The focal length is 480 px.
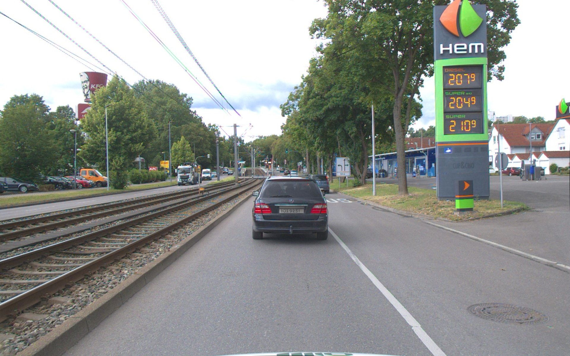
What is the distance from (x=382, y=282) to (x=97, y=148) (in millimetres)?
49496

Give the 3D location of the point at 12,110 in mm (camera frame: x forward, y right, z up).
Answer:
(45507, -26364, 5844)

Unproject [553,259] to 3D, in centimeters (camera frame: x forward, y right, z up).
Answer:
(878, 483, -147)

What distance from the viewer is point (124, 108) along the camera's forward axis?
5106 cm

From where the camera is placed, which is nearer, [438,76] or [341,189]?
[438,76]

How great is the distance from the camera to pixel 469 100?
19281mm

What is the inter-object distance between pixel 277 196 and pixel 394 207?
1088cm

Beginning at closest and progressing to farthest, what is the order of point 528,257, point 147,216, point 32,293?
point 32,293 < point 528,257 < point 147,216

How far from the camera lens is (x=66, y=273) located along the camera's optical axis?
7.49m

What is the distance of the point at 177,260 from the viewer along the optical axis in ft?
28.1

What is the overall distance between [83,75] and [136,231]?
5693 cm

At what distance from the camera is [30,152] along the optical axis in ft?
145

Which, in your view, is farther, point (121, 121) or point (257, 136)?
point (257, 136)

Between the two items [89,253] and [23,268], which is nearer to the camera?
[23,268]

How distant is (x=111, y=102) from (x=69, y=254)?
45361mm

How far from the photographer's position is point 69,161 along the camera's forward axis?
203 feet

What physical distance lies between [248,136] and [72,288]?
55.5 m

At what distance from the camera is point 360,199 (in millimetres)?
27856

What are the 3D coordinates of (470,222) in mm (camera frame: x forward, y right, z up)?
(14632, 5520, -1393)

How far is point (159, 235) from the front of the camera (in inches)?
438

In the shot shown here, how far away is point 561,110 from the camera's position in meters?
36.3

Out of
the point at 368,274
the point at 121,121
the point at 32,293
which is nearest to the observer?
the point at 32,293

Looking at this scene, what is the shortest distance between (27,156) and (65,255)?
135 ft
